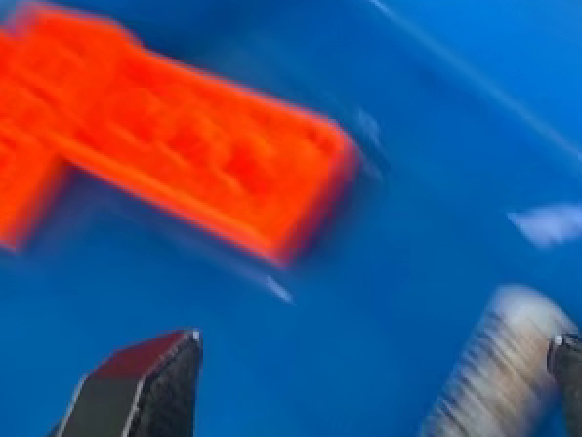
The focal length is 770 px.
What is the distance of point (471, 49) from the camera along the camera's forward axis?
0.616 ft

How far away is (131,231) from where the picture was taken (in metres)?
0.18

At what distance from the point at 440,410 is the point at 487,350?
0.049ft

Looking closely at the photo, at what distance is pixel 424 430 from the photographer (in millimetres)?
145

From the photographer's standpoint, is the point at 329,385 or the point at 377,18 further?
the point at 377,18

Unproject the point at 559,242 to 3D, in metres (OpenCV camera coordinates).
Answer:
(0.057, 0.006, 0.166)

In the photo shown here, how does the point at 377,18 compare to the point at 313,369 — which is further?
the point at 377,18

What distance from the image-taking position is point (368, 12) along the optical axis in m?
0.21

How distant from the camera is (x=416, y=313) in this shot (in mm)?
160

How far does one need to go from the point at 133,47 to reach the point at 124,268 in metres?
0.06

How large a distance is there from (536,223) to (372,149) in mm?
42

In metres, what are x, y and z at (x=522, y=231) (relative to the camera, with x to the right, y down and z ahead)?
(0.050, 0.003, 0.169)

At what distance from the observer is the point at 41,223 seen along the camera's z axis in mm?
186

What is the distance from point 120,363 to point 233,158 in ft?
0.32

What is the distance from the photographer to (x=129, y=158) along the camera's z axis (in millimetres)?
181

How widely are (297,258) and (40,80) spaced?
8.2 centimetres

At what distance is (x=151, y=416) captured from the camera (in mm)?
73

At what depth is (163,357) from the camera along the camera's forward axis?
3.31 inches

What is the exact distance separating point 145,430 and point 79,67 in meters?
0.14

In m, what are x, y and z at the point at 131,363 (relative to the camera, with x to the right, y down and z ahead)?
(-0.017, 0.016, 0.082)
